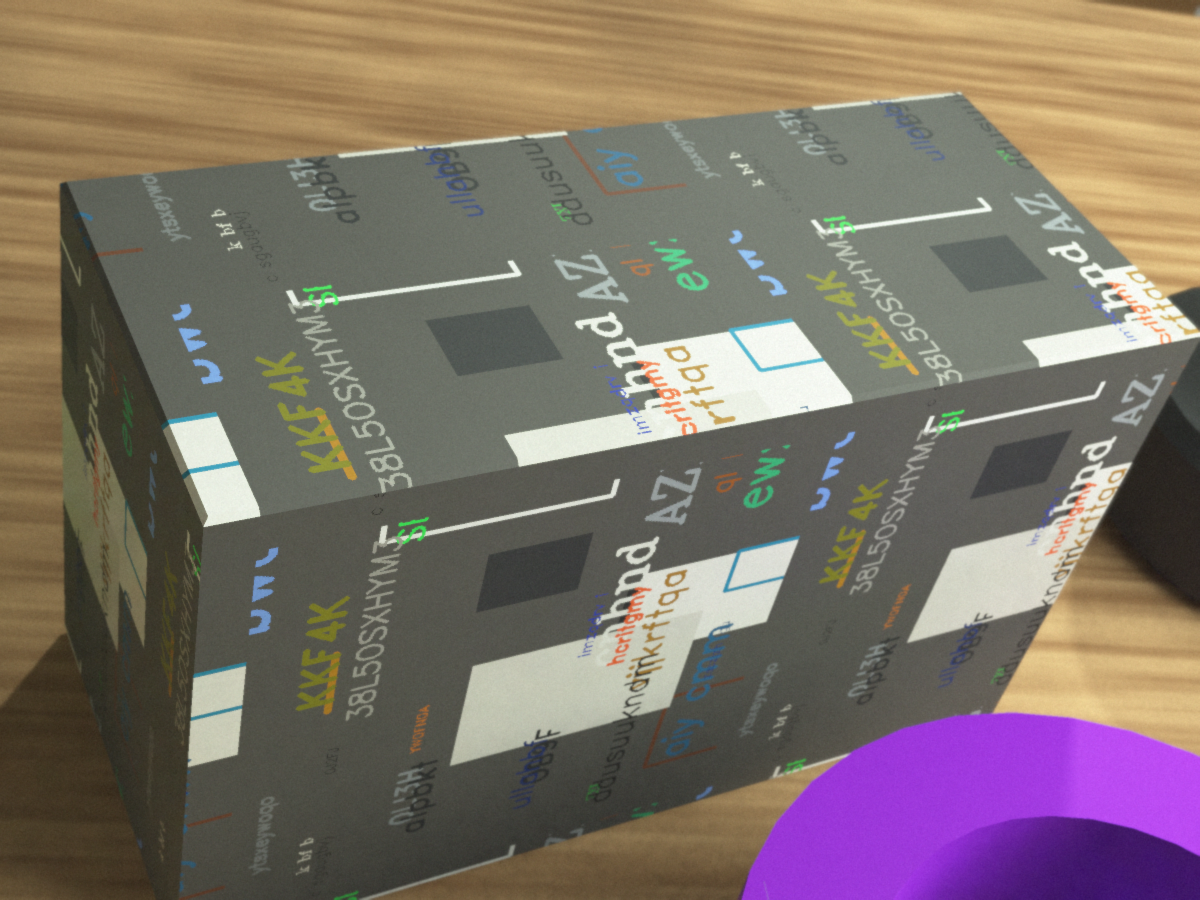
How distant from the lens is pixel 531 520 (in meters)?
0.236

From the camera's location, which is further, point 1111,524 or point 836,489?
point 1111,524

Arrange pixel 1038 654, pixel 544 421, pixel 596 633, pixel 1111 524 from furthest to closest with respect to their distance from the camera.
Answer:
pixel 1111 524, pixel 1038 654, pixel 596 633, pixel 544 421

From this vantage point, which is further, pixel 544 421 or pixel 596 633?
pixel 596 633

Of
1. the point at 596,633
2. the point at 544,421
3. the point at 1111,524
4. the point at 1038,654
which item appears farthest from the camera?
the point at 1111,524

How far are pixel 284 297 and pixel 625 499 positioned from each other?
0.054 metres

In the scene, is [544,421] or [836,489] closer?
[544,421]

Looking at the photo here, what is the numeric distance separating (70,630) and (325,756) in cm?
7.9

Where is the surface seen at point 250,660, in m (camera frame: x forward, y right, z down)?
(0.230, -0.046, 0.028)

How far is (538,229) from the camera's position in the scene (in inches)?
10.40

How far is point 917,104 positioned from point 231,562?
16.1 centimetres

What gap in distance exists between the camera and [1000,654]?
328 mm

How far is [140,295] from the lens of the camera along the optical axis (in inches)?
9.27

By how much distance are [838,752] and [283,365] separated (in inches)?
5.70

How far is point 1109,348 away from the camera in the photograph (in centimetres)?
27.1

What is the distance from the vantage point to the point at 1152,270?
0.474 m

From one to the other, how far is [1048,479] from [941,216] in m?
0.047

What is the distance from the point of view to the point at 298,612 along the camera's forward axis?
0.228 m

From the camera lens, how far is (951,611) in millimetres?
307

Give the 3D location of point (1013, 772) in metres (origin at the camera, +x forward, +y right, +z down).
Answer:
(0.272, 0.064, 0.050)

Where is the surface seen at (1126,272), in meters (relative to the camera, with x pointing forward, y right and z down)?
(0.288, 0.086, -0.029)

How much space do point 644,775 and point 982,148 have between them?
4.86 inches

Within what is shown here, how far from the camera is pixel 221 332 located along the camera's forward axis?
0.233 meters
